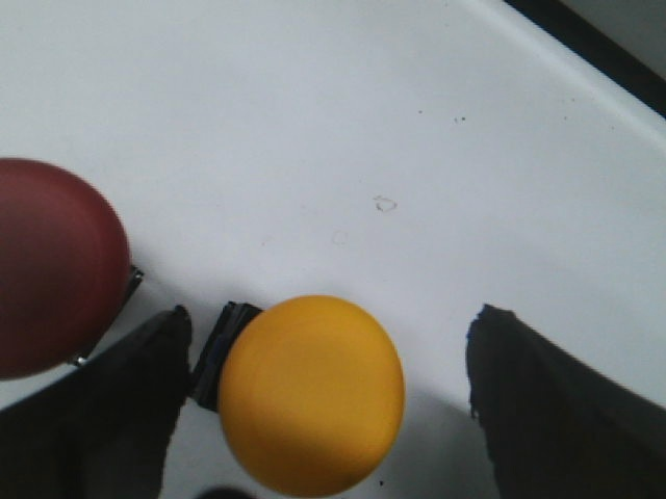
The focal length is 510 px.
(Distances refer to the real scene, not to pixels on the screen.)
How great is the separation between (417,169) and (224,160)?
0.077 meters

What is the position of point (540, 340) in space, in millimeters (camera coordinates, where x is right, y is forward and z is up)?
(38, 96, -21)

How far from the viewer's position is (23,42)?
167mm

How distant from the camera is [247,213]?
18.0 centimetres

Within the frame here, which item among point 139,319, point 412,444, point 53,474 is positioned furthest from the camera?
point 412,444

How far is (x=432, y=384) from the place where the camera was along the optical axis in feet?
0.627

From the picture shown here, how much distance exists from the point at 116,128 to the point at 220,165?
36 mm

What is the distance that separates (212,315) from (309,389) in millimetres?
78

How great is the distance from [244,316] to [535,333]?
3.14 inches

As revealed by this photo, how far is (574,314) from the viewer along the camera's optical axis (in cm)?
21.7

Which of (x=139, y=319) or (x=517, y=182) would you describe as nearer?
(x=139, y=319)

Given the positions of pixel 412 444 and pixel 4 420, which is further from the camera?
pixel 412 444

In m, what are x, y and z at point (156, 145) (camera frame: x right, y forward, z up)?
(-0.060, 0.175, 0.028)

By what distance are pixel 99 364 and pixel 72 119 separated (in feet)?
0.354

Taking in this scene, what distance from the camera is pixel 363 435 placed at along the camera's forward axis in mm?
103

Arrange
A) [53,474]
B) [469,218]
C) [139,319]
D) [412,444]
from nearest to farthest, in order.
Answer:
1. [53,474]
2. [139,319]
3. [412,444]
4. [469,218]

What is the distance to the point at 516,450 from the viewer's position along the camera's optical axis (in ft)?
0.313

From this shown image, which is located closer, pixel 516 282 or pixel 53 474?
pixel 53 474

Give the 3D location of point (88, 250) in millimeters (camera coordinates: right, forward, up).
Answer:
(-44, 93, -4)

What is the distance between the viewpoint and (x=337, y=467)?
100 millimetres

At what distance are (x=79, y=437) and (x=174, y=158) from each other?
0.117m

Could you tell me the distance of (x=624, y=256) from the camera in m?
0.231

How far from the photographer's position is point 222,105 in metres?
0.185
